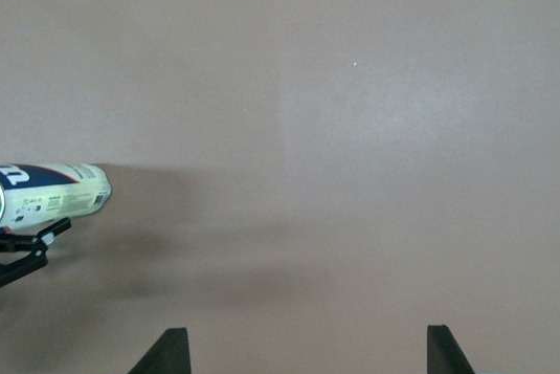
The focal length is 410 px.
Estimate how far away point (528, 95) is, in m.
0.598
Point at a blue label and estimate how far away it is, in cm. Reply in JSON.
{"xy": [20, 176], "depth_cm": 43.0}
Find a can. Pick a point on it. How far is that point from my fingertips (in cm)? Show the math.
Where the fingertips would meet: at (308, 333), depth ≈ 16.4 cm
Can: at (50, 192), depth ≈ 46.7 cm
Ahead = object depth - fingertip depth = 46.7 - 16.4 = 30.3 cm
Right of the fingertips ≈ -32.0 cm
Down from the fingertips ≈ -5.3 cm
Total distance = sqrt(ahead^2 + right^2 + down^2) = sqrt(30.3^2 + (-32.0)^2 + (-5.3)^2) = 44.4 cm
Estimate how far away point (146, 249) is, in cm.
60.4
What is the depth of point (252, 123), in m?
0.595
